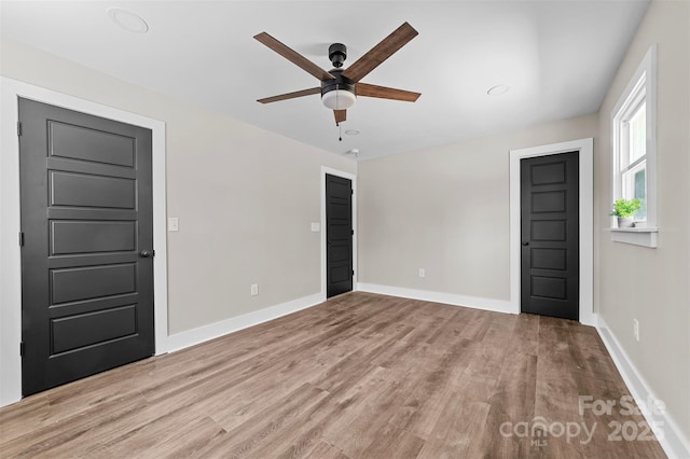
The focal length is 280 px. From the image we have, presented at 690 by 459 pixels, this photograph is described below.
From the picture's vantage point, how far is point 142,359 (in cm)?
261

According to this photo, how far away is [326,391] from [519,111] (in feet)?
11.5

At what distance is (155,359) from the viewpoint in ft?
8.60

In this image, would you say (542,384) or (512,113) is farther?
(512,113)

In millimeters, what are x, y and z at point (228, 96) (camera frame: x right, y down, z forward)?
(-1158, -1318, 2805)

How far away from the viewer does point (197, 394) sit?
2051 mm

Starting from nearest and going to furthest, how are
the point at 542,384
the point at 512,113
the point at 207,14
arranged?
the point at 207,14 → the point at 542,384 → the point at 512,113

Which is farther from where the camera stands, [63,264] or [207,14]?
[63,264]

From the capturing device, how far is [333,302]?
15.0 ft

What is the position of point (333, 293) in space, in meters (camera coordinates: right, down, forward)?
(-0.19, 1.10, 4.87)

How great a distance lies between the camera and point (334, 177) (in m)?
4.95

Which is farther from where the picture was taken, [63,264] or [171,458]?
[63,264]

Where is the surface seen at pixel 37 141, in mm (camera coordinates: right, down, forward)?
(-2267, -647, 2086)

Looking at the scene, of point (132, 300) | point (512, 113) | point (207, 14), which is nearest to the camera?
point (207, 14)

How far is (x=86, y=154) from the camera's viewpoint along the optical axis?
7.57 feet

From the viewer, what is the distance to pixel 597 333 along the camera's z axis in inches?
122

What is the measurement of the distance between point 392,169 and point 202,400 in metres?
4.22

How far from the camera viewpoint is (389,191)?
5078mm

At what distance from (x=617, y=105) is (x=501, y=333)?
2.41 metres

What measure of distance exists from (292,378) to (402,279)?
3.05 metres

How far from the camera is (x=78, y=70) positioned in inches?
89.5

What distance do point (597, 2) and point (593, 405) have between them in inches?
98.5

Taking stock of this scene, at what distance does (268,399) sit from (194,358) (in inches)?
42.8
